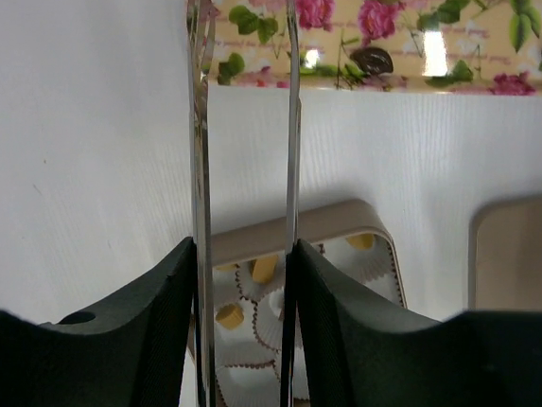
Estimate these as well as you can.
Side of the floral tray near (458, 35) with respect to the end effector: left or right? Easy: right.
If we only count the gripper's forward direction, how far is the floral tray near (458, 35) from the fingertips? Around 179 millimeters forward.
